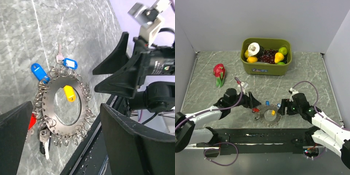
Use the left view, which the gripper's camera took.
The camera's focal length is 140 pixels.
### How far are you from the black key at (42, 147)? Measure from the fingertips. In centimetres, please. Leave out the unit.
14.2

